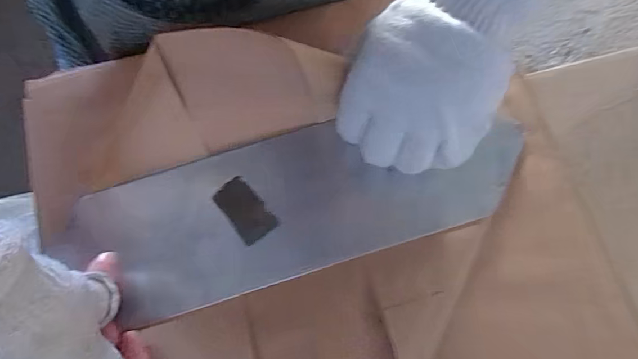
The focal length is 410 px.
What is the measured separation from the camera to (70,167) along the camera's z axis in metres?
0.300

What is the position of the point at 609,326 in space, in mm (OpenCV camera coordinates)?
(183, 92, 260)

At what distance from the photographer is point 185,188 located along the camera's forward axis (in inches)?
11.69

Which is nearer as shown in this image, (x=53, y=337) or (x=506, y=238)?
(x=53, y=337)

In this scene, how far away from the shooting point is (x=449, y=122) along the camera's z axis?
23.5 cm

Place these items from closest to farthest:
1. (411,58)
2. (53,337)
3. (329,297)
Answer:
(53,337) < (411,58) < (329,297)

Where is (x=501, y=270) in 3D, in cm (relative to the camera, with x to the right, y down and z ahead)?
(11.8, 5.9, 26.9)

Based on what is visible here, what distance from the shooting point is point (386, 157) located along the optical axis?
10.04 inches

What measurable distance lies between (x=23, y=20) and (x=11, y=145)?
1.311 feet

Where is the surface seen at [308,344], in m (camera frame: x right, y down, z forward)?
(-0.007, 0.102, 0.257)

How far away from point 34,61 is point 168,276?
54.71 inches

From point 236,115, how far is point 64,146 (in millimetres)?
131

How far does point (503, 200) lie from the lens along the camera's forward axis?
0.920 feet

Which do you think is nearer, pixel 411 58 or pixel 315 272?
pixel 411 58

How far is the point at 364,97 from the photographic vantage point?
0.801ft

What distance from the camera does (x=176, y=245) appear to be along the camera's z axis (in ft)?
0.944

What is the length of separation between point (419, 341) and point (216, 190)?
0.167m

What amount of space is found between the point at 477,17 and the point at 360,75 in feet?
0.237

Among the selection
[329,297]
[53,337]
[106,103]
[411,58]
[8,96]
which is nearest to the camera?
[53,337]

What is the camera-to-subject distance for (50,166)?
30.4 cm

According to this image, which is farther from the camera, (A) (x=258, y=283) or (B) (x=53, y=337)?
(A) (x=258, y=283)

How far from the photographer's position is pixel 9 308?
176 millimetres

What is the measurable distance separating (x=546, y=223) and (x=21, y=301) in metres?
0.303
